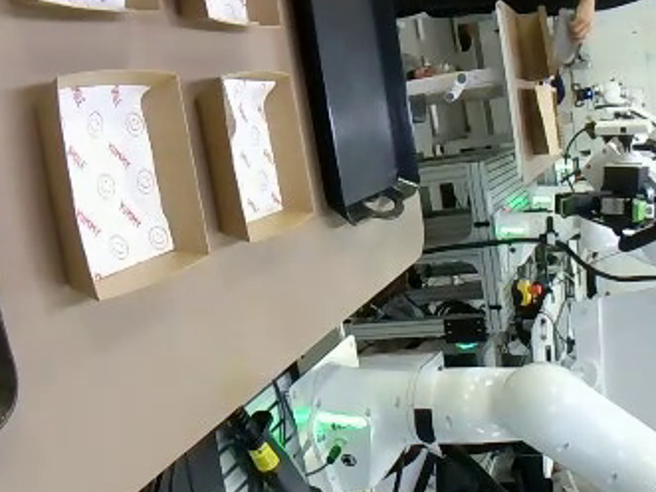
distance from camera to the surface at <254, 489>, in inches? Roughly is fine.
The depth is 34 in.
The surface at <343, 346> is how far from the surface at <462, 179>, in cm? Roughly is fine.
Roughly 155 cm.
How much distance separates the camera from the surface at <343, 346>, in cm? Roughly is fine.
Close to 110 cm.
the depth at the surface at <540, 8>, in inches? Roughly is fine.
The surface at <540, 8> sits about 93 in away.
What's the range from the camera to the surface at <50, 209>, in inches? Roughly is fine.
Close to 18 in.
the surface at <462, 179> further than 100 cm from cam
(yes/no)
yes
